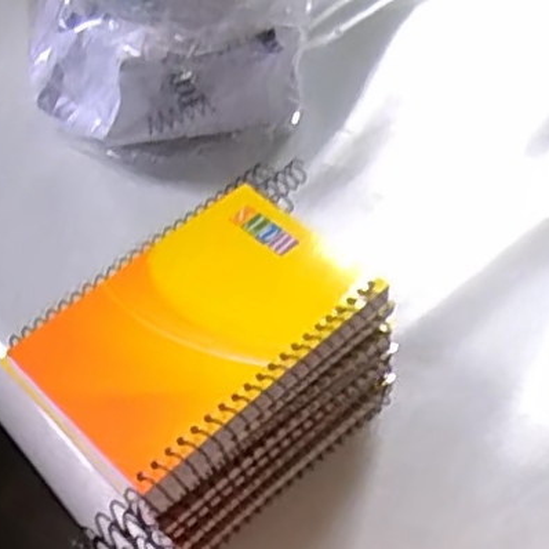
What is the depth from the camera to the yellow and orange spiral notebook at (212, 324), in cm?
31.6
